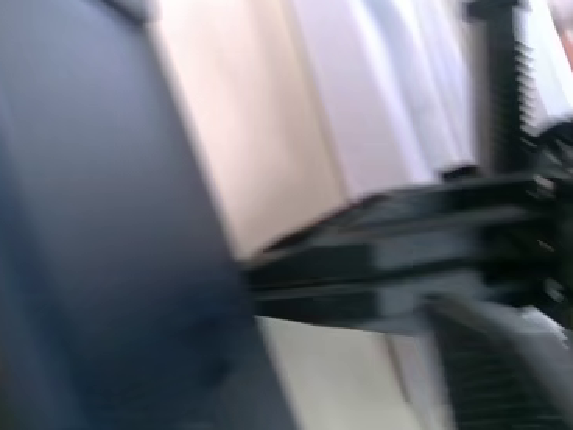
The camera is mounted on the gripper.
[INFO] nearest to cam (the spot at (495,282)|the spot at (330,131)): the spot at (495,282)
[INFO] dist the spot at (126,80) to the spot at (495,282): 94mm
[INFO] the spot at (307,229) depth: 141mm
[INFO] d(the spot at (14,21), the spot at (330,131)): 173mm
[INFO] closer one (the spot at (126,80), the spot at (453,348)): the spot at (453,348)
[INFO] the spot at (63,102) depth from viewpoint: 93mm
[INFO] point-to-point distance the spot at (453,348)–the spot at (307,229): 58mm
